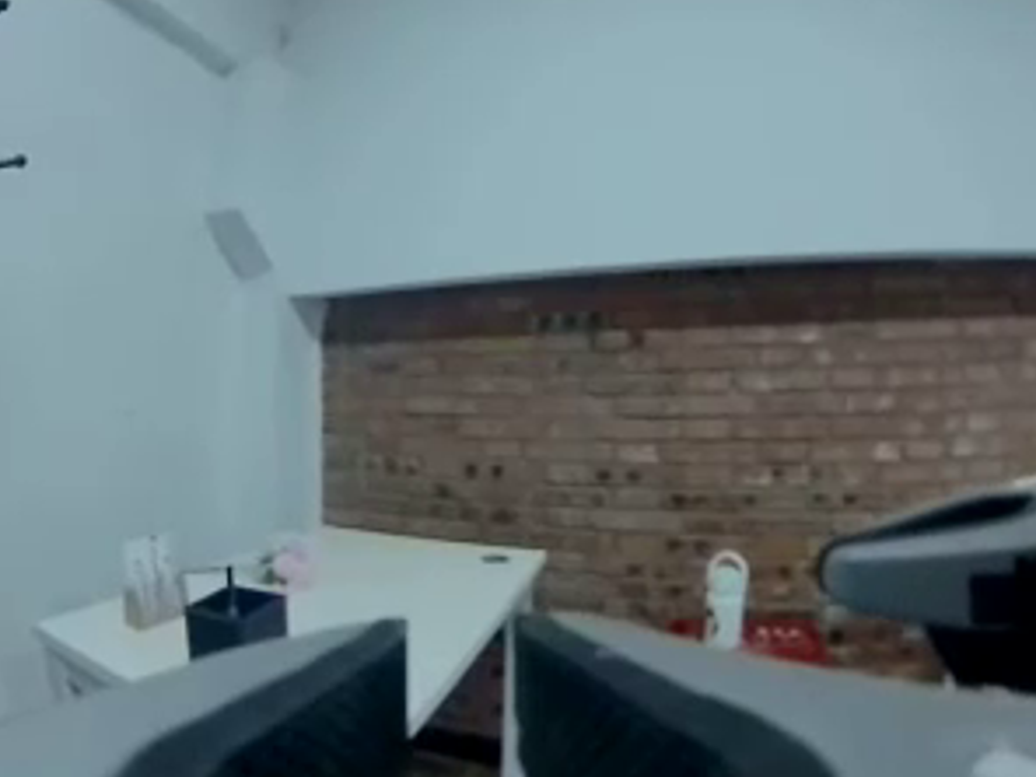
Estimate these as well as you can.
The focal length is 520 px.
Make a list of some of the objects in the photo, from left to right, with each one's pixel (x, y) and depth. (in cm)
- black pen holder: [229, 617]; 51.5 cm
- white bottle: [729, 572]; 102.1 cm

